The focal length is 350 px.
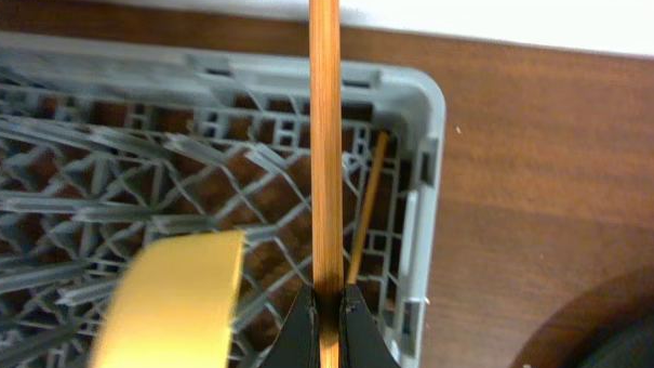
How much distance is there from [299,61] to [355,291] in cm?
16.8

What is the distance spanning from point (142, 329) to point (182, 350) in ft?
0.055

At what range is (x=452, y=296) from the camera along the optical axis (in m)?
0.293

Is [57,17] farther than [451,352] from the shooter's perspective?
Yes

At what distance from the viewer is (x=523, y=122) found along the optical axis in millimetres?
302

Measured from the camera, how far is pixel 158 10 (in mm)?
340

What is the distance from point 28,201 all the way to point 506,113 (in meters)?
0.377

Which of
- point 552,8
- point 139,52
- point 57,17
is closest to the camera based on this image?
point 139,52

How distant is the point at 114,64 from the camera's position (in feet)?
0.795

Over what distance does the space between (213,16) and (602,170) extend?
1.239 ft

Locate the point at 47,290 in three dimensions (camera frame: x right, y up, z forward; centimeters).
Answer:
(-23.6, -9.0, 29.7)

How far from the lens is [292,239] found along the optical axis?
0.972 ft

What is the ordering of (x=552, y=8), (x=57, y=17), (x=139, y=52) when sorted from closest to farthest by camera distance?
(x=139, y=52), (x=552, y=8), (x=57, y=17)

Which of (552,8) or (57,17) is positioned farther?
(57,17)

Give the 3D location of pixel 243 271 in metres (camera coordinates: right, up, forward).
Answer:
(-0.070, -0.073, 0.296)

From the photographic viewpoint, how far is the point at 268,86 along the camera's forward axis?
24.6 centimetres

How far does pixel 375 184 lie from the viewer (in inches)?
11.41

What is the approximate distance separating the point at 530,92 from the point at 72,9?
444mm

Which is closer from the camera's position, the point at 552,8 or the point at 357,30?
the point at 552,8

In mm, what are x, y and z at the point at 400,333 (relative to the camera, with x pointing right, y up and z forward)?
(42, -86, 200)

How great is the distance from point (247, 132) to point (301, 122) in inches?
1.93

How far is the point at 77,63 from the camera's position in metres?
0.249

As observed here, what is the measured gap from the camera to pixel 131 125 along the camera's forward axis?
0.313 metres
